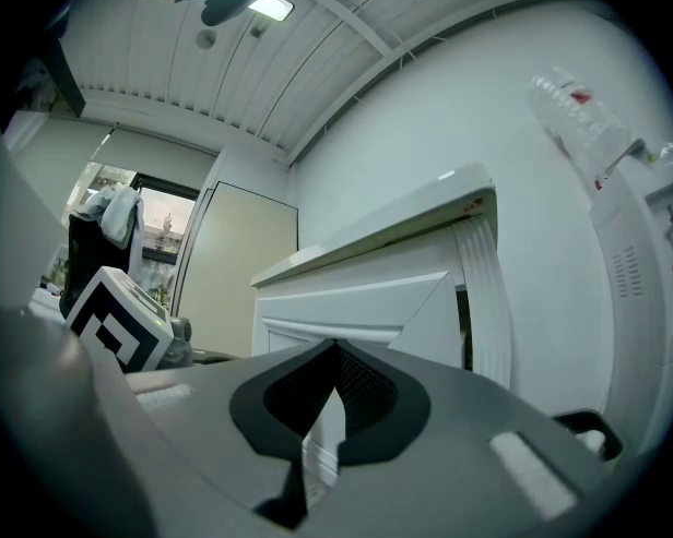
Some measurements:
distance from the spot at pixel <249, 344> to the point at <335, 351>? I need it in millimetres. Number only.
1245
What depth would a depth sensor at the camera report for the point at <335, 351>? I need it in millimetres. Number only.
101
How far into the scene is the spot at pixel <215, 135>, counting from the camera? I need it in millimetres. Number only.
1568
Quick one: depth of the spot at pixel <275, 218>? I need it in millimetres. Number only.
1631
